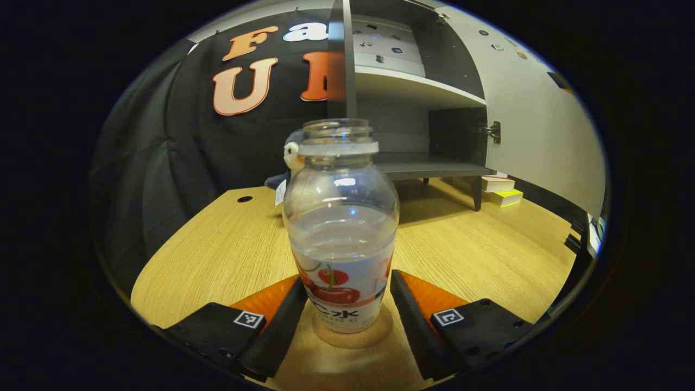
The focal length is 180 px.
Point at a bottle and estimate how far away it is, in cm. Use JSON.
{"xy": [341, 196], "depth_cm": 8.3}
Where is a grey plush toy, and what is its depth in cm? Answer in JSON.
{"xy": [293, 159], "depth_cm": 30.9}
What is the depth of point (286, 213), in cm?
9.1
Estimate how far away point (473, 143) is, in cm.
35.6
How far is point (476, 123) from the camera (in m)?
0.32
